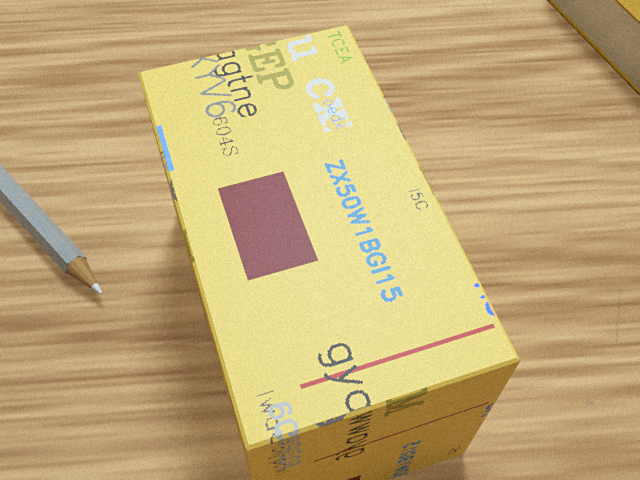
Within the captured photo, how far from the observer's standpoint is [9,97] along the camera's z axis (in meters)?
0.308

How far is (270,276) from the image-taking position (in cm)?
17.9

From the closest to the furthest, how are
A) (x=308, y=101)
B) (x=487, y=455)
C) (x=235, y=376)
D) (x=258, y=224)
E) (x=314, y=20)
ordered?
1. (x=235, y=376)
2. (x=258, y=224)
3. (x=308, y=101)
4. (x=487, y=455)
5. (x=314, y=20)

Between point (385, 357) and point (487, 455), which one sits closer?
point (385, 357)

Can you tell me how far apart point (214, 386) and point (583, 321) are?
128 millimetres

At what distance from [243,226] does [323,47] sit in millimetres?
67

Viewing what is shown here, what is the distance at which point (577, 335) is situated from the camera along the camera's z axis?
0.253 metres

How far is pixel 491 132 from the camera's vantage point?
301 millimetres

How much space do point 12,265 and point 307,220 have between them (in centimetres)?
13.3

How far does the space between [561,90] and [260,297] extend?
0.196 meters

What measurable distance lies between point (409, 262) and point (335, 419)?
43 mm

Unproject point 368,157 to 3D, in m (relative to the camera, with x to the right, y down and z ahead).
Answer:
(0.013, -0.022, 0.199)

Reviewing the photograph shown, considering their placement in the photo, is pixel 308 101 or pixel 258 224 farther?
pixel 308 101

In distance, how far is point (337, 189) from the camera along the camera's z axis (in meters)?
0.193

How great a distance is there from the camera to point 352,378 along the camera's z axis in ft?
0.542

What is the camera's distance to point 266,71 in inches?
8.47

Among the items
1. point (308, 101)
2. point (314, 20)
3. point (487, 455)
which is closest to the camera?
point (308, 101)

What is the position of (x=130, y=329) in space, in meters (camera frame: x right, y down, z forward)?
(-0.064, 0.030, 0.253)

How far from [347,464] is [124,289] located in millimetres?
109

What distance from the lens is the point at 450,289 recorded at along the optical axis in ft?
0.583

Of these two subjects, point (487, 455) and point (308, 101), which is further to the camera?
point (487, 455)

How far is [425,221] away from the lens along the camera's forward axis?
0.617 feet

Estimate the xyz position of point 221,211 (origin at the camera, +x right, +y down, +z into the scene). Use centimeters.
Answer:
(-2.5, -0.7, 18.9)
